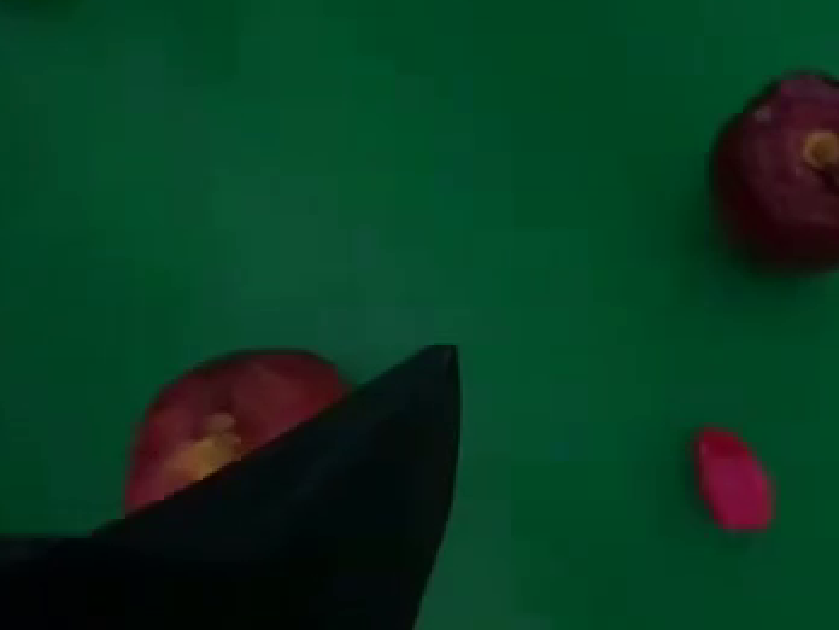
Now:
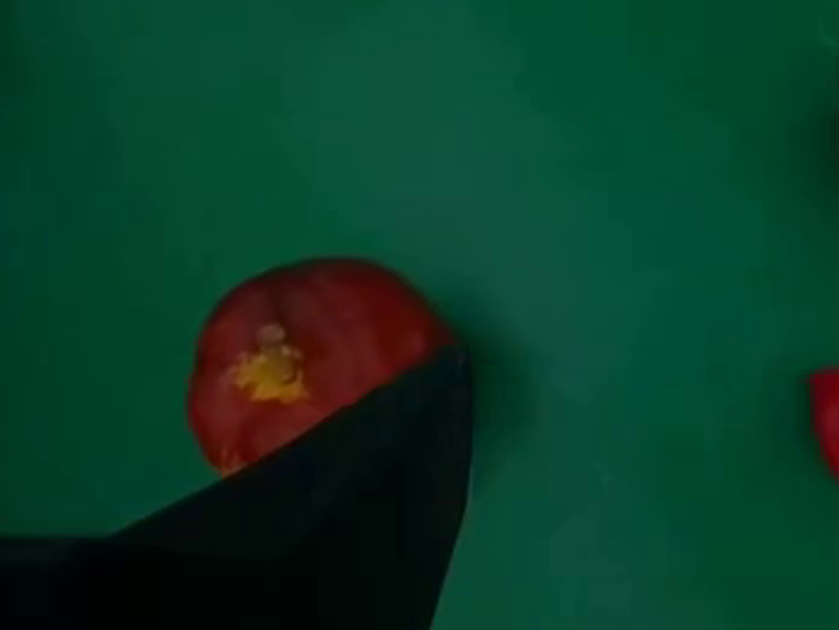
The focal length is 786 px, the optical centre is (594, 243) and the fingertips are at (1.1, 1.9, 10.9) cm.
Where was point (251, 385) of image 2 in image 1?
[192, 468]
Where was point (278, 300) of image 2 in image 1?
[225, 390]
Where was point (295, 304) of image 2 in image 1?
[236, 393]
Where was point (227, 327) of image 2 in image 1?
[169, 417]
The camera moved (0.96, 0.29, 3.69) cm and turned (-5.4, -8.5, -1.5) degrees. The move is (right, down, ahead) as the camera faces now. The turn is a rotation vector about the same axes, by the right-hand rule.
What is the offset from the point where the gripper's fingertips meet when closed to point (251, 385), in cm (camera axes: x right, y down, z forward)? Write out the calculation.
In image 1: (192, 468)
Lens distortion: small
With the camera's turn undone = (192, 468) rotated by (5.4, 8.5, 1.5) degrees = (332, 370)
Shift in x = 332 - 251 = 81 px
Pixels from centre = 332 - 594 = -262 px
Depth = (focal length * move right - pixels from centre * move ahead) / shift = (786 * 0.96 - (-262) * 3.69) / 81 = (754.56 - (-966.78)) / 81 = 1721.34 / 81 = 21.3 cm
Right of the camera = (x - centre x) * depth / focal length = (251 - 594) * 21.3 / 786 = -9.3 cm
Down from the camera = (y - centre y) * depth / focal length = (385 - 243) * 21.3 / 786 = 3.8 cm
From the fingertips = (right, down, depth) - fingertips = (-9.3, 3.8, 21.3) - (1.1, 1.9, 10.9) = (-10.4, 1.9, 10.4) cm
Between the fingers? no
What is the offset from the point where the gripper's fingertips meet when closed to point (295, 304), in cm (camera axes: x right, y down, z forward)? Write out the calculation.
In image 1: (236, 393)
Lens distortion: small
With the camera's turn undone = (236, 393) rotated by (5.4, 8.5, 1.5) degrees = (370, 304)
Shift in x = 370 - 295 = 75 px
Pixels from centre = 370 - 594 = -224 px
Depth = (focal length * move right - pixels from centre * move ahead) / shift = (786 * 0.96 - (-224) * 3.69) / 75 = (754.56 - (-826.56)) / 75 = 1581.12 / 75 = 21.1 cm
Right of the camera = (x - centre x) * depth / focal length = (295 - 594) * 21.1 / 786 = -8.0 cm
Down from the camera = (y - centre y) * depth / focal length = (304 - 243) * 21.1 / 786 = 1.6 cm
From the fingertips = (right, down, depth) - fingertips = (-8.0, 1.6, 21.1) - (1.1, 1.9, 10.9) = (-9.1, -0.3, 10.2) cm
Between the fingers? no
